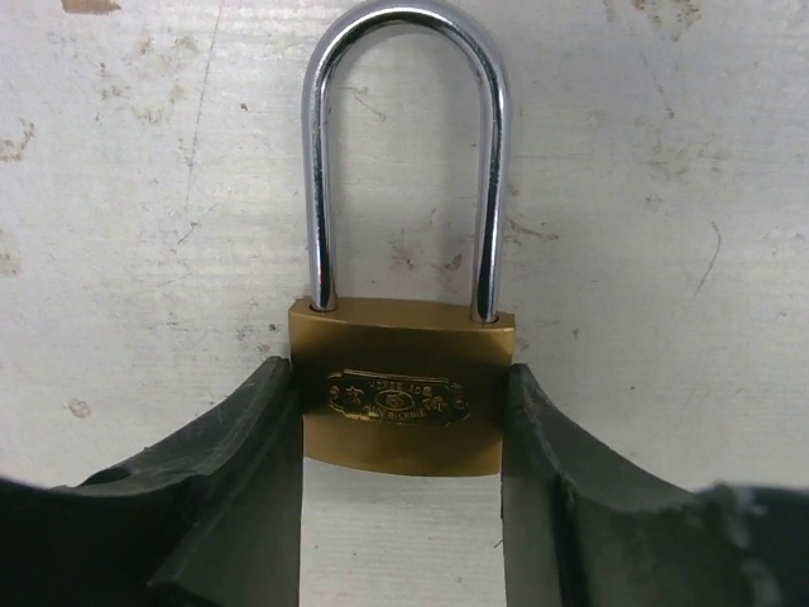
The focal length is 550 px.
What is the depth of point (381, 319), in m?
0.136
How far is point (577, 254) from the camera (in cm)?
13.9
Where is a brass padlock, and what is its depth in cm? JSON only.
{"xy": [402, 361], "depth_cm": 13.6}
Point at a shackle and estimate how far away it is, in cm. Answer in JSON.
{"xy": [484, 60], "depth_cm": 12.1}
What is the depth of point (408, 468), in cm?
14.7
